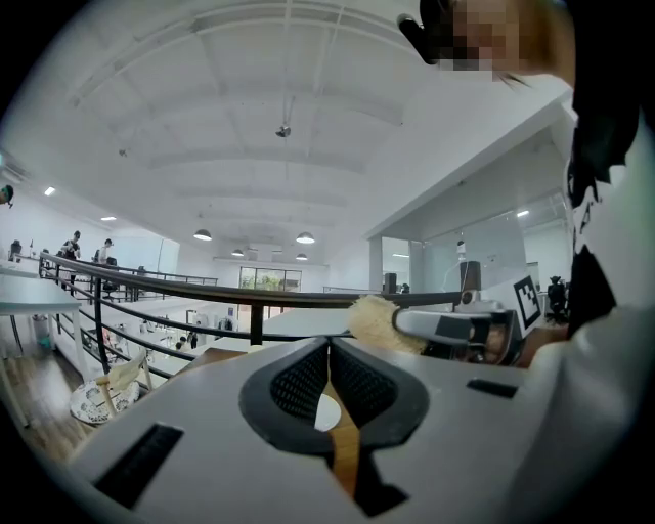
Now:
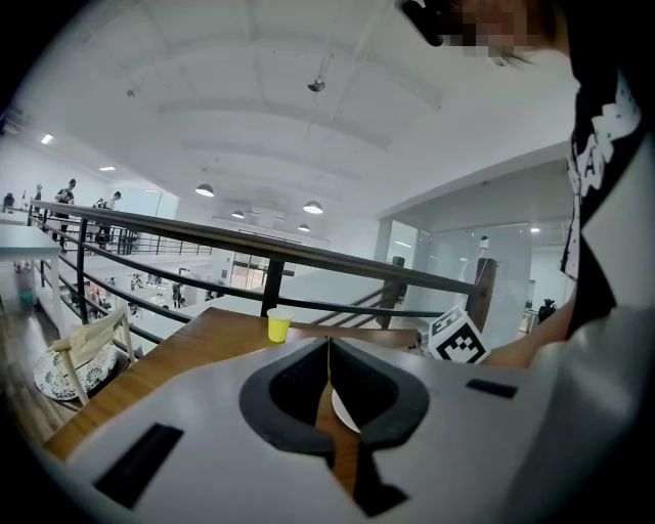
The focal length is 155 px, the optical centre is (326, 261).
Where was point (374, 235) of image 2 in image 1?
[366, 255]
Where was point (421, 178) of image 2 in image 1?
[396, 194]
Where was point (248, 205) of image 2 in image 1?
[246, 242]
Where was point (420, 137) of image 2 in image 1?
[389, 155]
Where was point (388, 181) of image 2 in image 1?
[369, 202]
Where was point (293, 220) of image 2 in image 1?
[290, 251]
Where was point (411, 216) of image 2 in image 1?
[399, 229]
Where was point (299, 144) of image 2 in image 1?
[282, 182]
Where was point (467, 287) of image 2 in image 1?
[449, 296]
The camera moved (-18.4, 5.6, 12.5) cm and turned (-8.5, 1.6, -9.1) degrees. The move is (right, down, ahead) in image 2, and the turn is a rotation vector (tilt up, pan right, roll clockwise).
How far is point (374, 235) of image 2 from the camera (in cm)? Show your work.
In image 1: (366, 255)
Lens distortion: small
Corrected for the turn = (366, 255) rotated by (8.5, -1.6, 9.1) degrees = (364, 238)
Parallax in x = 364 - 374 = -10 px
Pixels from centre = 364 - 326 = 38 px
Depth = (focal length · move right - pixels from centre · move ahead) / parallax = (155 · (-18.4) - 38 · 12.5) / (-10) = (-2852 - 475) / (-10) = -3327 / (-10) = 332.7 cm
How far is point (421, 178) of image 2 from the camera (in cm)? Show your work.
In image 1: (396, 194)
Lens distortion: too large to triangulate
Estimated depth ≈ 191.5 cm
